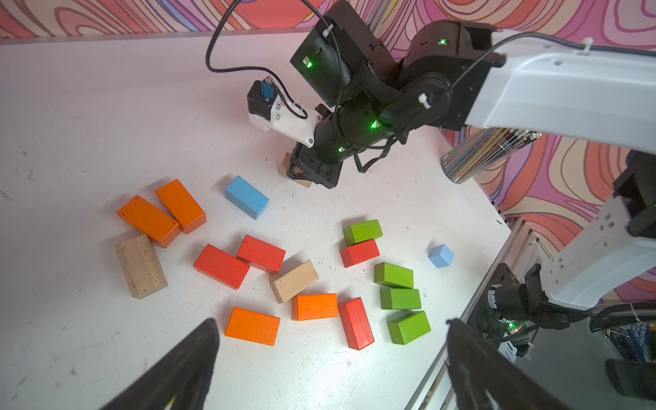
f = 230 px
How far is the plain wooden block seen at (x=137, y=255) laterally from where the fingertips are?
a) right 0.214 meters
b) left 0.214 meters
=> b
Exercise: find the lateral displacement from the fingertips to the light blue wooden brick seen at (x=249, y=200).
a) left 0.118 meters
b) right 0.118 meters
=> a
In which direction and by how much should the end effector translate sideways to align with the orange brick seen at (x=137, y=212)?
a) left 0.227 meters
b) right 0.227 meters
=> a
